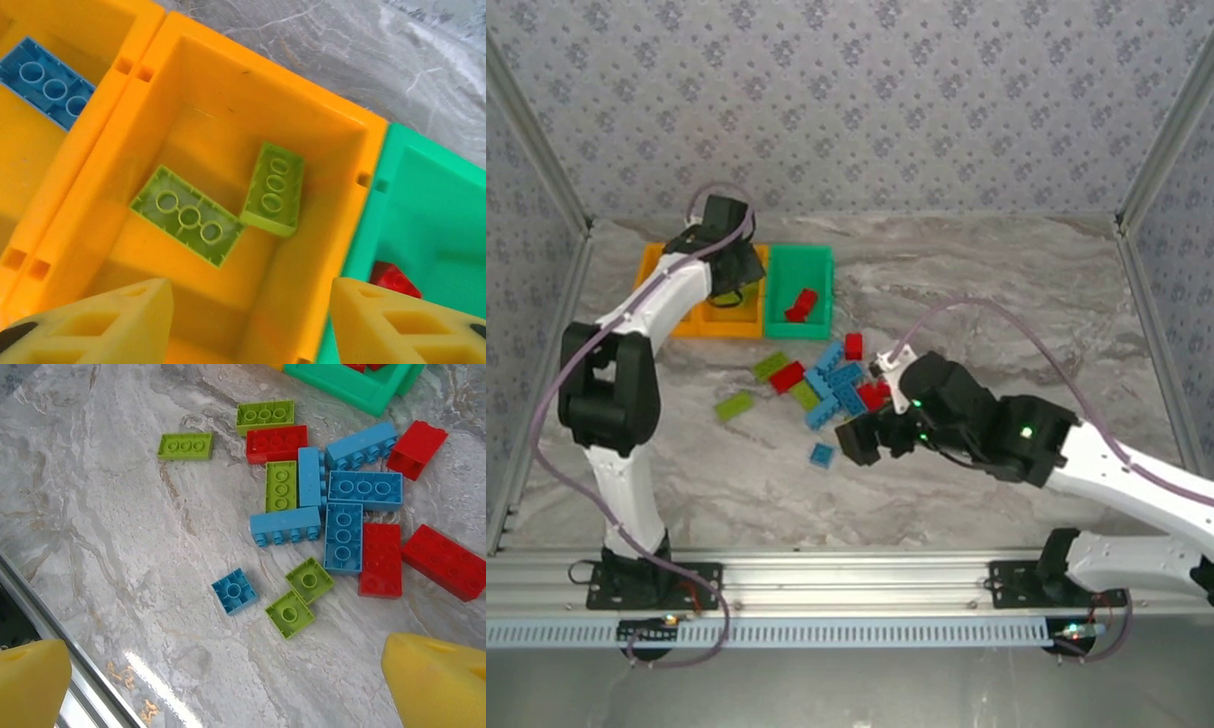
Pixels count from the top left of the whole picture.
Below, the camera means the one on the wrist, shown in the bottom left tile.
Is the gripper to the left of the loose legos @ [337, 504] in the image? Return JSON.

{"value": true}

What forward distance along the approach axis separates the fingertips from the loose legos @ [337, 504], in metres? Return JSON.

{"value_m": 0.211}

